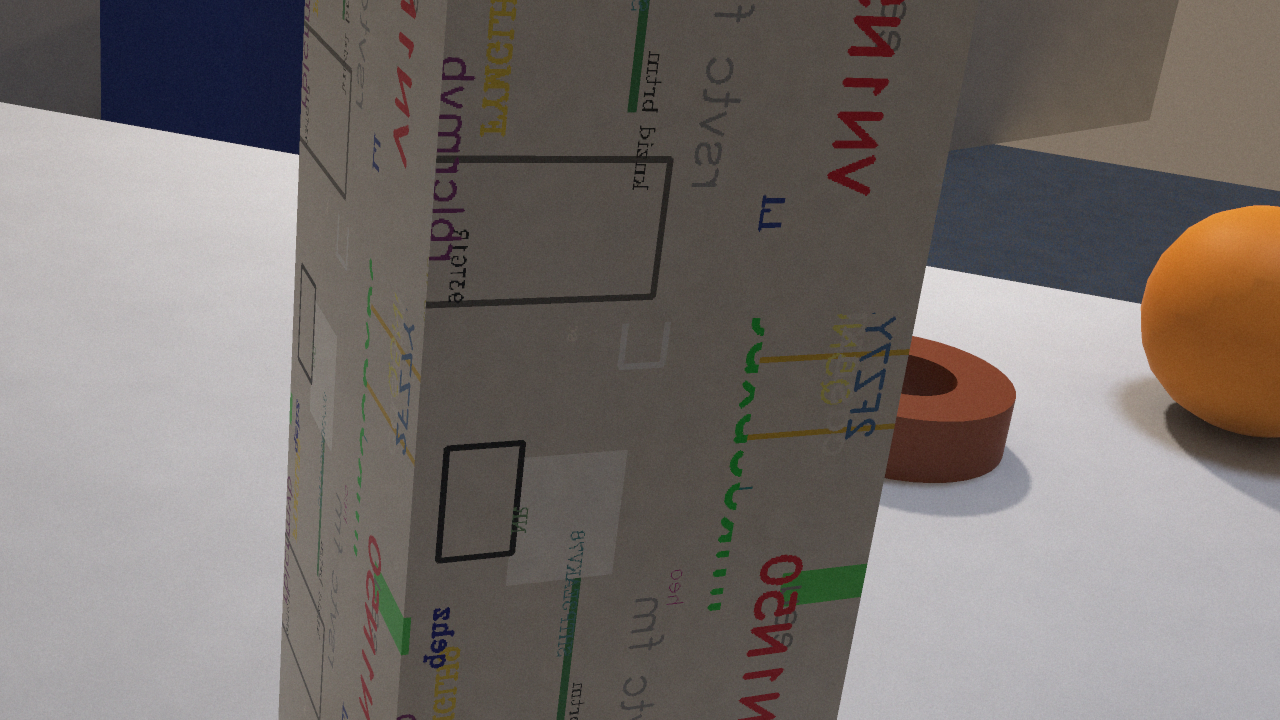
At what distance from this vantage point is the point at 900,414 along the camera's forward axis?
0.44m

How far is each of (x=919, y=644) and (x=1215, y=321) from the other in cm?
17.0

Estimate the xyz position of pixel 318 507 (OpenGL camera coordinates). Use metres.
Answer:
(-0.052, -0.024, -0.257)

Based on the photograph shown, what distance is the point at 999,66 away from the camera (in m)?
4.70

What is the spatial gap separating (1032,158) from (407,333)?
4.70 metres

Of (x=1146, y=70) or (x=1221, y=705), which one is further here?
(x=1146, y=70)

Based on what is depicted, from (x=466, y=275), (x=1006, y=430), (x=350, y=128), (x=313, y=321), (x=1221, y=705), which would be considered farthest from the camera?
(x=1006, y=430)

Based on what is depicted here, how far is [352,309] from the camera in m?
0.23

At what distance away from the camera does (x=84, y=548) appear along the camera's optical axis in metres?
0.36

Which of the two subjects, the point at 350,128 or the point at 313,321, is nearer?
the point at 350,128

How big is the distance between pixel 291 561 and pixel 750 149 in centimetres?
12.3

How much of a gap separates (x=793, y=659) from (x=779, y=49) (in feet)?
0.31

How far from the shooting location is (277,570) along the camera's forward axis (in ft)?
1.19

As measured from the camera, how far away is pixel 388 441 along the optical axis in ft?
0.70

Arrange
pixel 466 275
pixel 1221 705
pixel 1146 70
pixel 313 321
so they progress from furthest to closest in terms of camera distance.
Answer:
pixel 1146 70
pixel 1221 705
pixel 313 321
pixel 466 275

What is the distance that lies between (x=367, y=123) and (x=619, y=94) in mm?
41

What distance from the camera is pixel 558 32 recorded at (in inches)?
7.37

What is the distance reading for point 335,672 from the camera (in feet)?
0.82

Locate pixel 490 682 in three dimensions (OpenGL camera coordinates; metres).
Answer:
(-0.021, -0.045, -0.221)

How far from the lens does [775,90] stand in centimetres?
20.2

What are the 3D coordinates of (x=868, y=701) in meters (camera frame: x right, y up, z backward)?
(0.049, -0.073, -0.342)

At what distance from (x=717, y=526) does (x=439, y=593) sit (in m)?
0.04

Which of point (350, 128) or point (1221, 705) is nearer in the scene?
point (350, 128)
